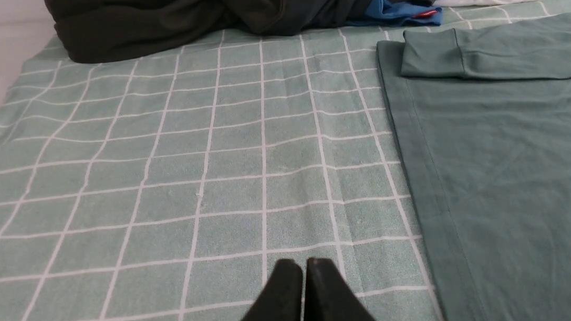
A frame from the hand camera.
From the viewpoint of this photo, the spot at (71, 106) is 0.486 m away.
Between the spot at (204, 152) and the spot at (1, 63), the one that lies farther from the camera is the spot at (1, 63).
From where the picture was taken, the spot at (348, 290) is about 0.096 m away.
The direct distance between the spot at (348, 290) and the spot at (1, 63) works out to 0.651 m.
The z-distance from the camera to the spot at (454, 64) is 0.458 m.
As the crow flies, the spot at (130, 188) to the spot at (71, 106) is 0.168 m.
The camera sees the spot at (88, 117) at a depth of 0.467 m.
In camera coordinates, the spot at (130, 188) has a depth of 0.370 m.
